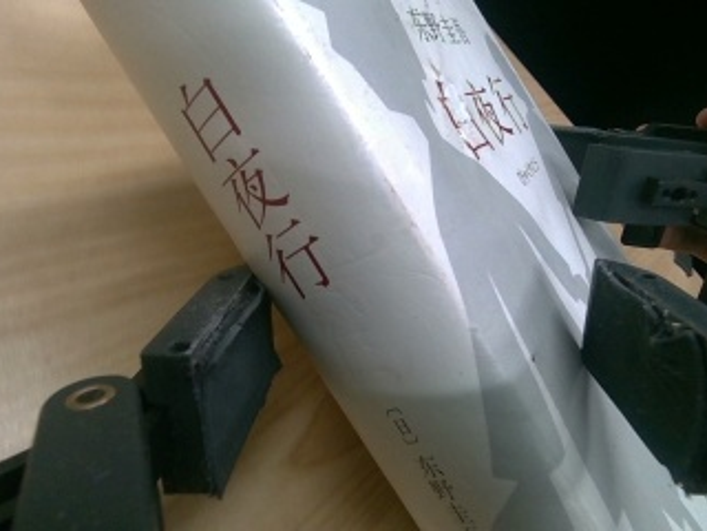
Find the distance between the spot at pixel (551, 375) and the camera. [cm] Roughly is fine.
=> 9 cm.
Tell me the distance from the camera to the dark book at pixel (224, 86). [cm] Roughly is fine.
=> No dark book in view.
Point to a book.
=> (407, 222)
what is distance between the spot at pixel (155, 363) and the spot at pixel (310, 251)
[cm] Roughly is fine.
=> 3 cm.
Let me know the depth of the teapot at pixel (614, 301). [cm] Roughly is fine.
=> No teapot visible.
